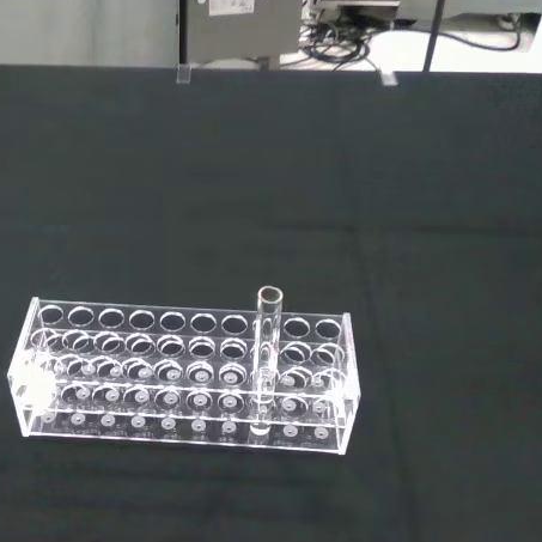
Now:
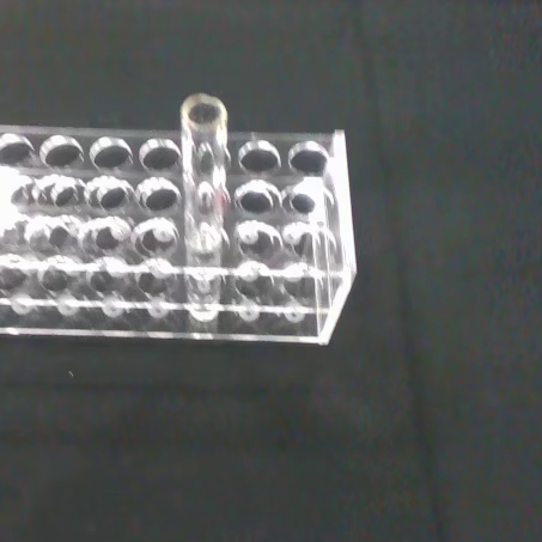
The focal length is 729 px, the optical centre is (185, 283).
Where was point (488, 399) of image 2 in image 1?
[454, 493]
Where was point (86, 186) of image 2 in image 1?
[186, 342]
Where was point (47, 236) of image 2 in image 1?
[159, 373]
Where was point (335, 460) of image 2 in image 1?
[351, 529]
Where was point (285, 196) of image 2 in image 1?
[314, 352]
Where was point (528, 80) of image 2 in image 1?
[475, 285]
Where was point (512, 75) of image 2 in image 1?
[464, 282]
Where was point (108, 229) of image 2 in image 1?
[199, 369]
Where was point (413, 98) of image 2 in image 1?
[396, 295]
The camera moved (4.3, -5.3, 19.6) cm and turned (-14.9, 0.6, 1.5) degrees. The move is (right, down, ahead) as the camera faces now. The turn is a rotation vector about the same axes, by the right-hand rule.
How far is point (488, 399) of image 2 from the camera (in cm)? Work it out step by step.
Match in image 1: (454, 493)
Lens distortion: small
With the camera's turn undone = (454, 493) rotated by (14.9, -0.6, -1.5) degrees = (438, 291)
Disparity in y = 291 − 399 = -108 px
Pixels from centre = 291 − 283 = 8 px
Depth = (focal length × move down − pixels from centre × move ahead) / disparity = (729 × (-5.3) − 8 × 19.6) / (-108) = (-3863.7 − 156.8) / (-108) = -4020.5 / (-108) = 37.2 cm
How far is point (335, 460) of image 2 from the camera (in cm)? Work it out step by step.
Match in image 1: (351, 529)
Lens distortion: small
With the camera's turn undone = (351, 529) rotated by (14.9, -0.6, -1.5) degrees = (339, 326)
Disparity in y = 326 − 460 = -134 px
Pixels from centre = 326 − 283 = 43 px
Depth = (focal length × move down − pixels from centre × move ahead) / disparity = (729 × (-5.3) − 43 × 19.6) / (-134) = (-3863.7 − 842.8) / (-134) = -4706.5 / (-134) = 35.1 cm
